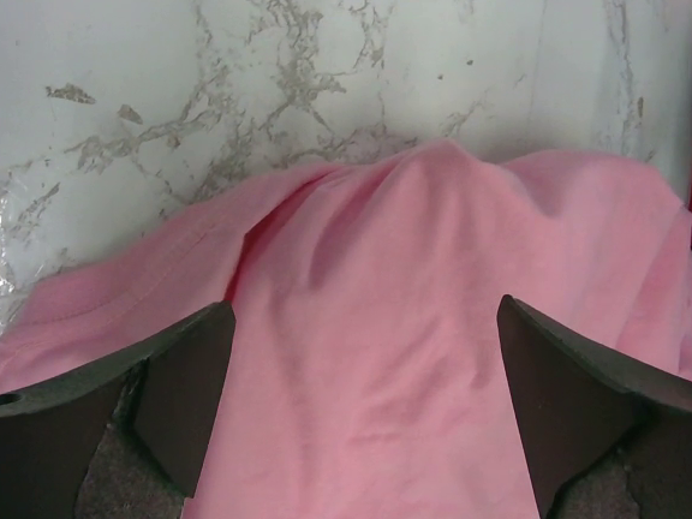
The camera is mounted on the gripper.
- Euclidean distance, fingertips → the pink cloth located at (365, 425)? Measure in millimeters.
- Close to 103 millimeters.
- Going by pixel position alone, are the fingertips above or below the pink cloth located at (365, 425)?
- In the frame, the fingertips are above the pink cloth located at (365, 425).
